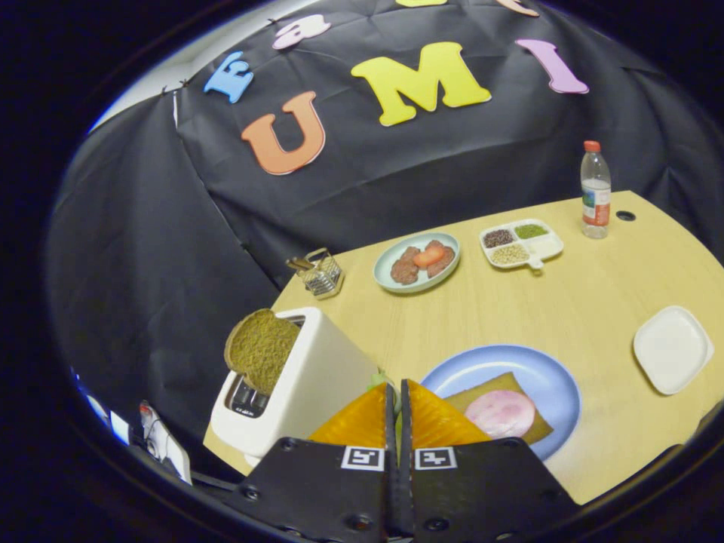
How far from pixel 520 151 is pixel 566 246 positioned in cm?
41.0

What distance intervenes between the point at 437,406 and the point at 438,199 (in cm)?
72.7

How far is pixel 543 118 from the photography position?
42.3 centimetres

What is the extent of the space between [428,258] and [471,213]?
1.107ft

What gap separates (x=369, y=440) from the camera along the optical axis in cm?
7.5

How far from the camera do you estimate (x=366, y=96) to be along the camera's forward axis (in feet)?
1.85

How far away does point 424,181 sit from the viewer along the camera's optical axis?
687 millimetres

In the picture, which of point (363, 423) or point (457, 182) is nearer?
point (363, 423)

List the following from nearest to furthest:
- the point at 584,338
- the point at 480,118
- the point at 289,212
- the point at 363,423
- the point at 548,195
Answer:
the point at 363,423 → the point at 584,338 → the point at 480,118 → the point at 548,195 → the point at 289,212

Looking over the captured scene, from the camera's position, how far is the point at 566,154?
1.540 feet

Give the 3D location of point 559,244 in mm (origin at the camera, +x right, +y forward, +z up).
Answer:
(377, 355, 64)

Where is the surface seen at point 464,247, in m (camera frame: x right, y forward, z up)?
(0.235, 0.524, 0.064)

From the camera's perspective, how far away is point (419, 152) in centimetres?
64.0

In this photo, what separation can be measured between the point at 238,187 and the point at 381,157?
0.57 meters

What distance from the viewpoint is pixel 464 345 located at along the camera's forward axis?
30.6 centimetres

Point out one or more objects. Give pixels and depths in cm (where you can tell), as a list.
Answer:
- white toaster [311,377]: 19.2 cm
- pale wooden table [597,302]: 22.6 cm
- brown bread slice [262,349]

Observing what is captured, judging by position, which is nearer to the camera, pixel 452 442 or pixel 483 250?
pixel 452 442

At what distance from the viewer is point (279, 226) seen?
2.921 ft
